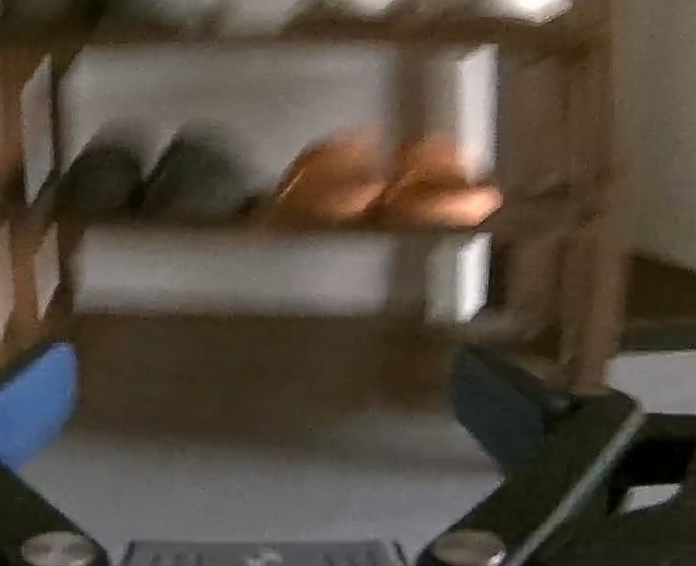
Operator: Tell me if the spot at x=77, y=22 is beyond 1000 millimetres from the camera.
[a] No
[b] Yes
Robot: a
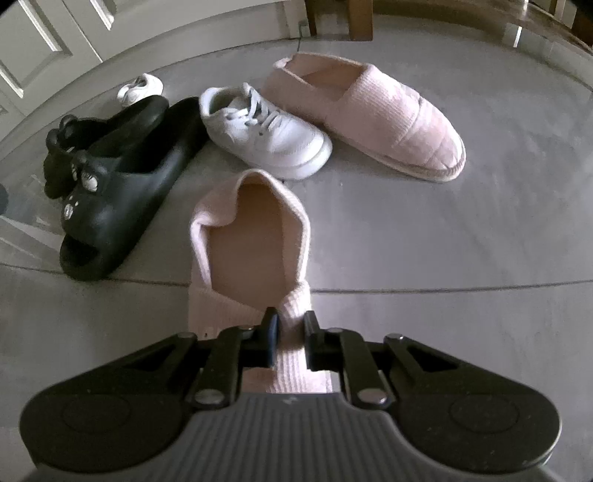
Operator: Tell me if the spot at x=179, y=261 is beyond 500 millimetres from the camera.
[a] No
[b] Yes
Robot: a
